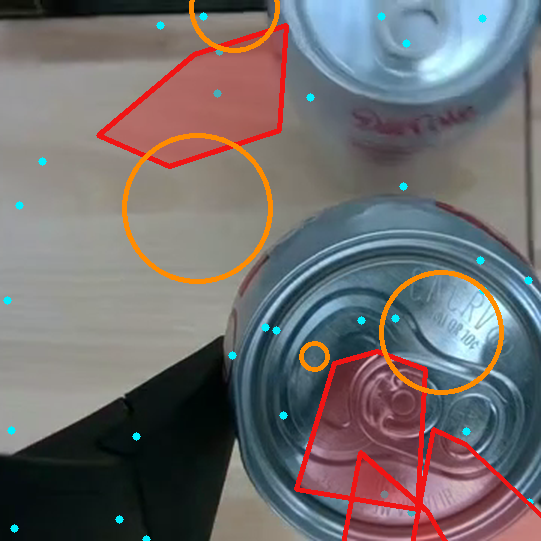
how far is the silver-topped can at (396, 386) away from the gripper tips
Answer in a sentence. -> The silver-topped can at (396, 386) sits 1.2 inches from the gripper's fingertips.
